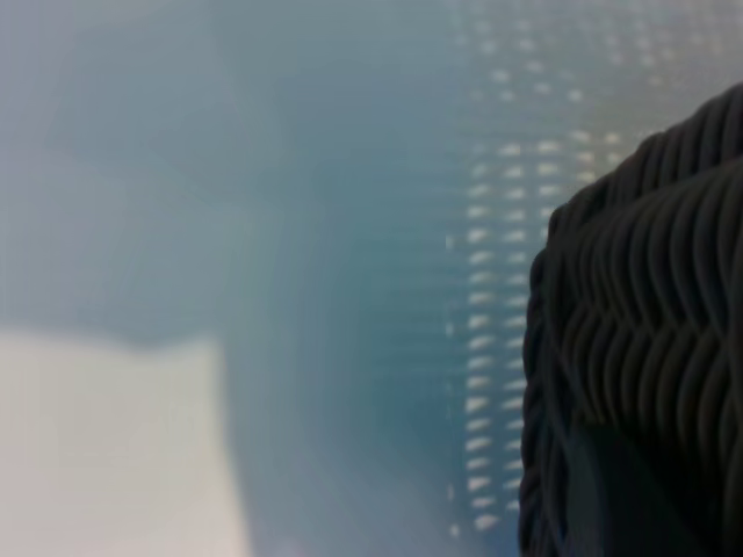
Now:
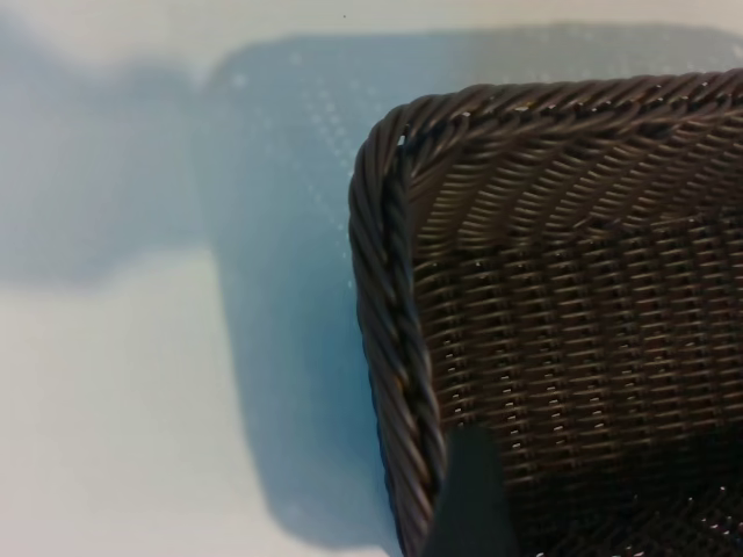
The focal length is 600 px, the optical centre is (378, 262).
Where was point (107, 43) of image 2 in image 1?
out of view
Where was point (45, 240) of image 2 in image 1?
out of view
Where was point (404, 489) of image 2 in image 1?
moved
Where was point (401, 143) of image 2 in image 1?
moved
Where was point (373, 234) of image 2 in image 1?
moved
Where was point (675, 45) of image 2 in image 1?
out of view
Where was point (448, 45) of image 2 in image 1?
out of view
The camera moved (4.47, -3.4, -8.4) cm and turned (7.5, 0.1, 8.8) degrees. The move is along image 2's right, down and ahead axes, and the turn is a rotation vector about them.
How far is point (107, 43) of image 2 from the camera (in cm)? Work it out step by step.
In image 1: out of view, so can't triangulate
Depth ~ 12.2 cm
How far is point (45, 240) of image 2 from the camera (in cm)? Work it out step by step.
In image 1: out of view, so can't triangulate
Depth ~ 11.4 cm
